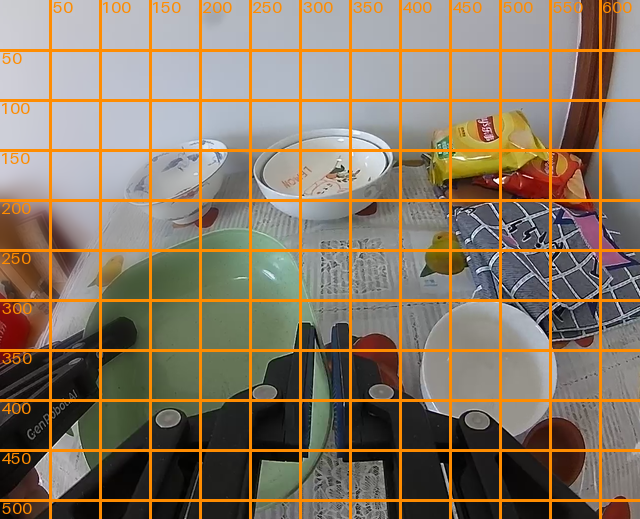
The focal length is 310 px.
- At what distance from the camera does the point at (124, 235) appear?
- 18.5 inches
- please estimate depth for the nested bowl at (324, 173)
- 19.3 inches
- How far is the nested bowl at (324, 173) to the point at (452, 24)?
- 13.4 inches
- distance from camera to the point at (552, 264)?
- 11.6 inches
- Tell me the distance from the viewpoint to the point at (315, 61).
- 16.5 inches
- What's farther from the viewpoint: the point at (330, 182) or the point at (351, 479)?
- The point at (330, 182)
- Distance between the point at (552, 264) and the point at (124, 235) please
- 25.5 inches
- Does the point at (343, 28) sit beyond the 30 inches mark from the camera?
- No
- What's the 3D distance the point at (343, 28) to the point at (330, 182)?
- 10.0 inches
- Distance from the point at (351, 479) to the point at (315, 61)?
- 21.3 inches
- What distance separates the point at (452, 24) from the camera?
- 14.1 inches
